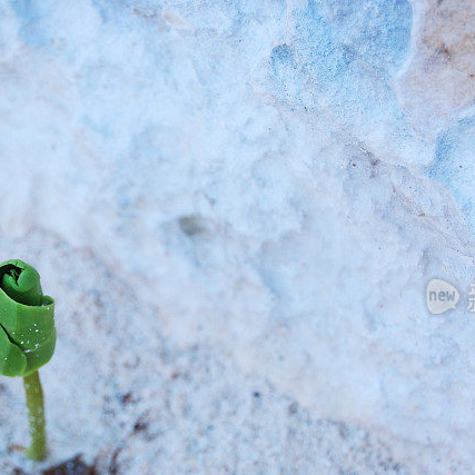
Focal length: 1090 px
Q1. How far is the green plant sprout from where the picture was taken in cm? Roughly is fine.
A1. 23 centimetres

